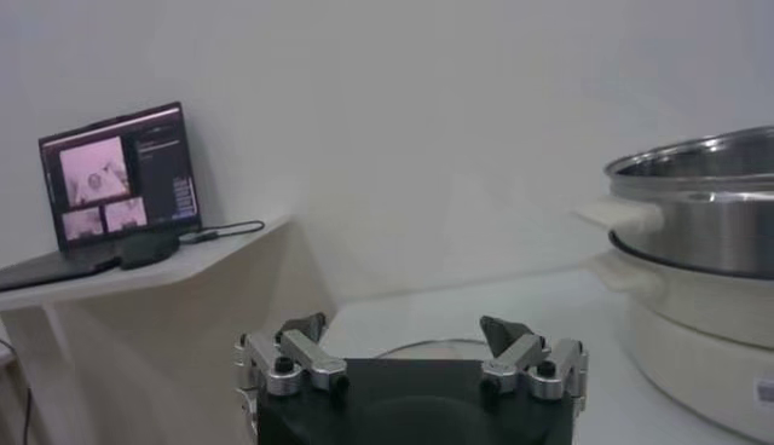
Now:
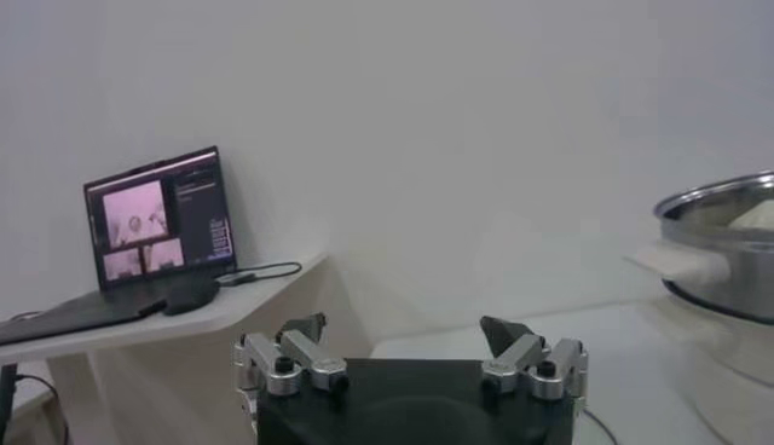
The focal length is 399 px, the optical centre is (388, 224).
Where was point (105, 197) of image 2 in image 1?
[62, 153]
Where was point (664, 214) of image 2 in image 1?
[614, 173]
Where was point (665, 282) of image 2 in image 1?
[610, 235]
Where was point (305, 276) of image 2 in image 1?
[269, 235]
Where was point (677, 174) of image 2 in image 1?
[638, 141]
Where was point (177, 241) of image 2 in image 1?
[139, 200]
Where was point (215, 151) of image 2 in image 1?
[179, 107]
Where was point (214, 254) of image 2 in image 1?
[178, 213]
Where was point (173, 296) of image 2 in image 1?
[129, 251]
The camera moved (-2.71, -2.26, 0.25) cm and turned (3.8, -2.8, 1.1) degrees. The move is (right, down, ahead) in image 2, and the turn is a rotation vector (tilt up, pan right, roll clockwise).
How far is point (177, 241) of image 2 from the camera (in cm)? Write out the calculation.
In image 1: (139, 200)
Lens distortion: small
Corrected for the turn = (139, 200) rotated by (-3.8, 2.8, -1.1) degrees = (165, 231)
Parallax in x = 165 - 177 = -12 px
Pixels from centre = 165 - 388 = -223 px
Depth = (focal length * move right - pixels from centre * move ahead) / parallax = (399 * (-2.71) - (-223) * 0.25) / (-12) = (-1081.29 - (-55.75)) / (-12) = -1025.54 / (-12) = 85.5 cm
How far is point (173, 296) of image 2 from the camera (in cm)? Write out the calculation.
In image 1: (129, 251)
Lens distortion: small
Corrected for the turn = (129, 251) rotated by (-3.8, 2.8, -1.1) degrees = (155, 281)
Parallax in x = 155 - 173 = -18 px
Pixels from centre = 155 - 388 = -233 px
Depth = (focal length * move right - pixels from centre * move ahead) / parallax = (399 * (-2.71) - (-233) * 0.25) / (-18) = (-1081.29 - (-58.25)) / (-18) = -1023.04 / (-18) = 56.8 cm
